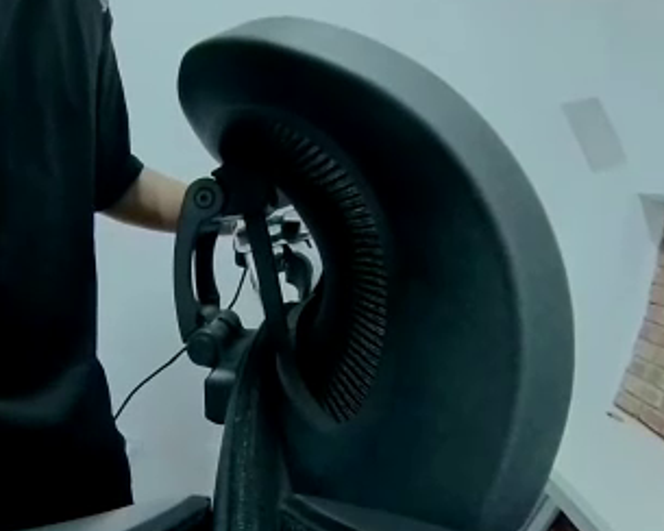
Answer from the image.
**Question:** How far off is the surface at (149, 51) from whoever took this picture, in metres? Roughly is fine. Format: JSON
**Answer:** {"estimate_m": 0.74}

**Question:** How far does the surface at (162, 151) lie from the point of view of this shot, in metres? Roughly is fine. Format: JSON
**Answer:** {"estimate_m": 0.78}

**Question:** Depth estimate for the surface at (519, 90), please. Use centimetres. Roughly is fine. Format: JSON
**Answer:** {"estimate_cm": 96}

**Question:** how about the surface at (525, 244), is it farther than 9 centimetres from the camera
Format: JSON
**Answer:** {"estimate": true}

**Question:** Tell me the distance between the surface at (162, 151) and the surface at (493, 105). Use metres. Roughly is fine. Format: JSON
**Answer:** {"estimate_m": 0.92}

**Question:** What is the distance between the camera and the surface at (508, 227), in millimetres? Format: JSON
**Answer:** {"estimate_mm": 110}

